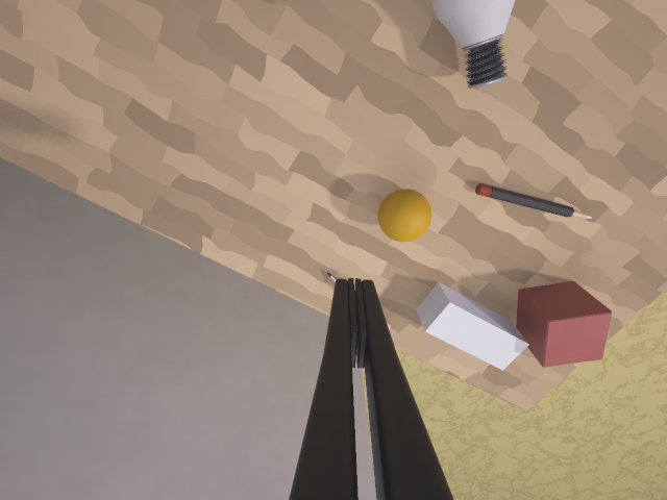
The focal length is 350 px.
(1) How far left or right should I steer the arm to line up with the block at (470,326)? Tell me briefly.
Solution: Approximately 0.112 meters to the right.
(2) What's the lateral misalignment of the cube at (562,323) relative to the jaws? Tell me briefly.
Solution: 0.181 meters to the right or so.
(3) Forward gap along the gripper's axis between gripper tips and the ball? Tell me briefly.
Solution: 0.114 meters ahead.
